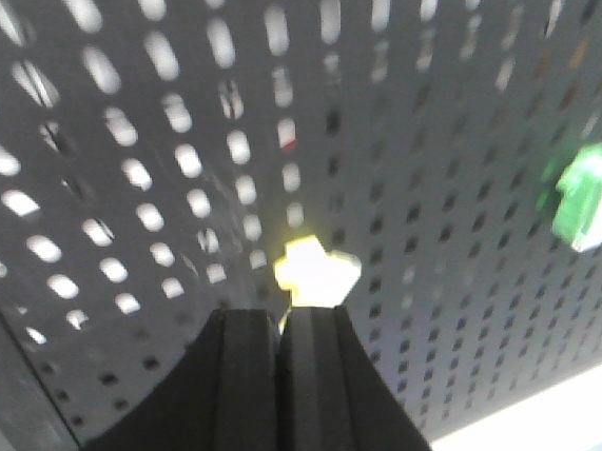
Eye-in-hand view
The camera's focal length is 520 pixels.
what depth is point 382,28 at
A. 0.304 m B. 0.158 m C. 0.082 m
B.
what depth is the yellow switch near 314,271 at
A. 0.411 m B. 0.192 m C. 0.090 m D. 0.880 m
B.
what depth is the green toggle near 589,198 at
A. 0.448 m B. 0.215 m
B.
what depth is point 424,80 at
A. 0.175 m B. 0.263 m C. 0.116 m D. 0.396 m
A.
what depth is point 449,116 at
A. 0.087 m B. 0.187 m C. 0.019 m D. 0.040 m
B.
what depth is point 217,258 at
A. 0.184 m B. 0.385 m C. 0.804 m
A.
